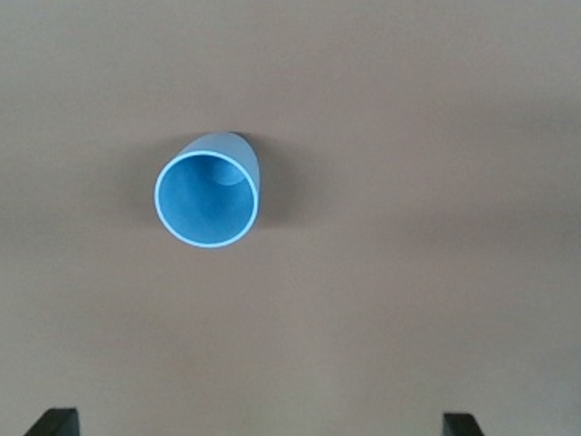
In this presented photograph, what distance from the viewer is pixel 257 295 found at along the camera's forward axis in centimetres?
61.6

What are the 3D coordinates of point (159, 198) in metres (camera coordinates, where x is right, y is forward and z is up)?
(-0.098, 0.463, 0.014)

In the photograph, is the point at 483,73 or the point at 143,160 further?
the point at 143,160

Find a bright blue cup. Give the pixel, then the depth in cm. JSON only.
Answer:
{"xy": [208, 191], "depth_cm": 53.9}

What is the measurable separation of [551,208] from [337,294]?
22.0cm

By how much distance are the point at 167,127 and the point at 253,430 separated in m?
0.349

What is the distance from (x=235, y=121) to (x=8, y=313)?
0.314 m

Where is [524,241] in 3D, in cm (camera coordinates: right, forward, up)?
(22.4, 58.3, -2.3)

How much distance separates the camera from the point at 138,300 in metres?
0.624

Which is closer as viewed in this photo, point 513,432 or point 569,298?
point 569,298

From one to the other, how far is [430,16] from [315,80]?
11.1 centimetres

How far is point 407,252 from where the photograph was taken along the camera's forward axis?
23.30 inches

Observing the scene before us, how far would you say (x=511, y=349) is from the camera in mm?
631

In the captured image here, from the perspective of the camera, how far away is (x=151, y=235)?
59.5 cm

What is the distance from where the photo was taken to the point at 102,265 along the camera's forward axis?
2.001ft

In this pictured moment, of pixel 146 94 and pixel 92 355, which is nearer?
pixel 146 94

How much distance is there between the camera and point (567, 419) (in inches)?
26.11

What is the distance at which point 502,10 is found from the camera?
50.2 centimetres
